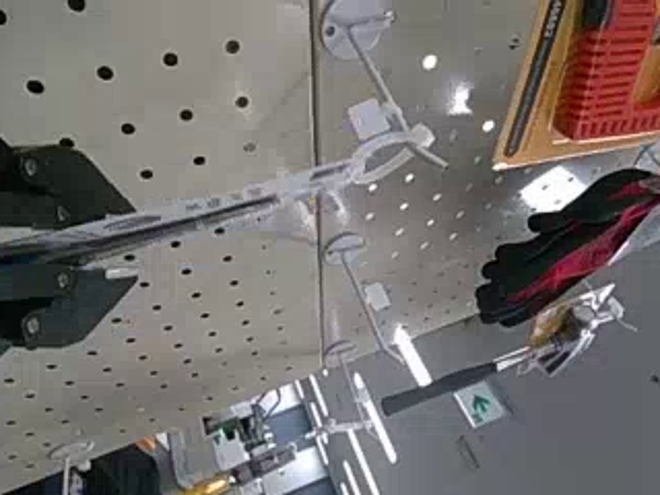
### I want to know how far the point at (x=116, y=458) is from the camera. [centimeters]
Depth: 142.9 centimeters.

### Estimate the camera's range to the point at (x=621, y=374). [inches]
That's 71.1 inches.

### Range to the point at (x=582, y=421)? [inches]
Approximately 77.6 inches.

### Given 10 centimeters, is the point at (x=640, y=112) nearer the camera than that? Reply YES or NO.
NO.

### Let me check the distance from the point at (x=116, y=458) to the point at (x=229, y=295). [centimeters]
Somewhere around 141.2 centimeters.

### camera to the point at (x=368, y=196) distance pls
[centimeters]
Roughly 32.2 centimeters from the viewpoint.

